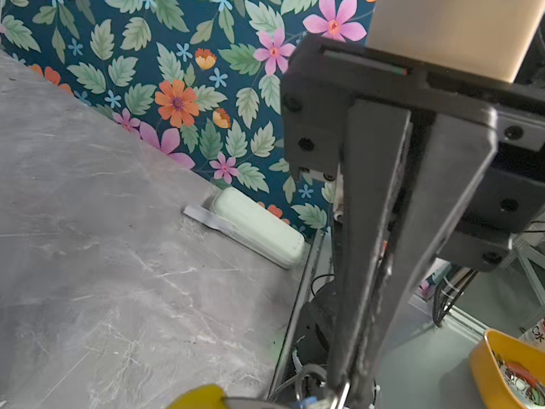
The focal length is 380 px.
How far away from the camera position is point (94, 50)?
75.4cm

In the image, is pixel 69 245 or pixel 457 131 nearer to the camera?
pixel 457 131

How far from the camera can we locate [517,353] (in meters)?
0.696

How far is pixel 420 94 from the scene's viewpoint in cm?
11.6

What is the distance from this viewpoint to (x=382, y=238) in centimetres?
10.5

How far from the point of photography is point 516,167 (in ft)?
0.408

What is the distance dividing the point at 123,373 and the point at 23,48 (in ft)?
2.178

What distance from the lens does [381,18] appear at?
0.117m

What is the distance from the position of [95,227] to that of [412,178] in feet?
1.679

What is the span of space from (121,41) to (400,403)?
0.750 m

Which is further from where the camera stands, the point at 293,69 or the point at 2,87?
the point at 2,87

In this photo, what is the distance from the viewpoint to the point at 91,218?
0.546 meters

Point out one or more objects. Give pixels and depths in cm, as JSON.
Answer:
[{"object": "pale green case", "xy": [259, 226], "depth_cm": 63.7}]

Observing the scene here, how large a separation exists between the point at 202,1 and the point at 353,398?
69.3 centimetres

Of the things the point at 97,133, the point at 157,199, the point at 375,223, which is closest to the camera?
the point at 375,223

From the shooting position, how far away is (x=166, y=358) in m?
0.446

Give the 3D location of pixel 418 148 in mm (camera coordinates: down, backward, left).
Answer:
(-17, -118, -48)

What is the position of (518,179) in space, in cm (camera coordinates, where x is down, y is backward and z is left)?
(-0.8, -12.3, -8.7)
